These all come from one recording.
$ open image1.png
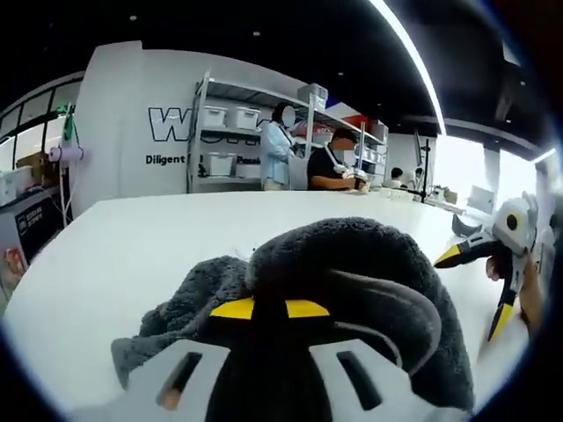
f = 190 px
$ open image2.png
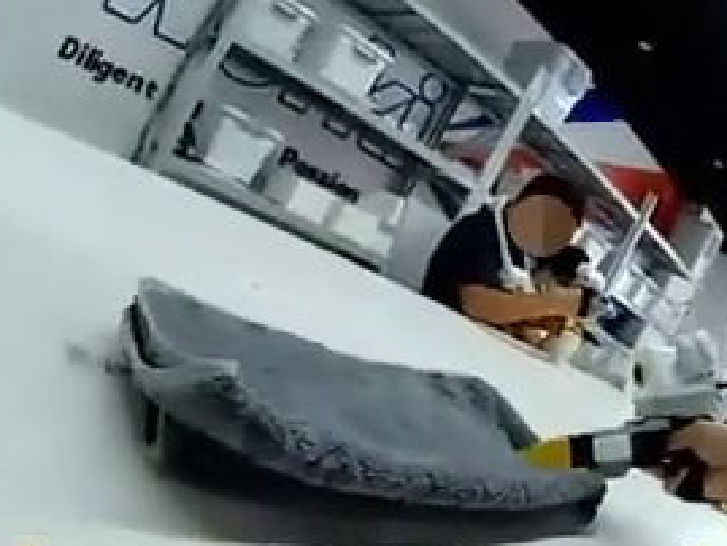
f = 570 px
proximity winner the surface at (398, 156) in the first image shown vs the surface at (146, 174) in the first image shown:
The surface at (146, 174) in the first image shown
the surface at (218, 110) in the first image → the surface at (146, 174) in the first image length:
1.21 m
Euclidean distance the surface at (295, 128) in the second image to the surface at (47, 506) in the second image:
2.89 m
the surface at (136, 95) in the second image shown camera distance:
2.45 m
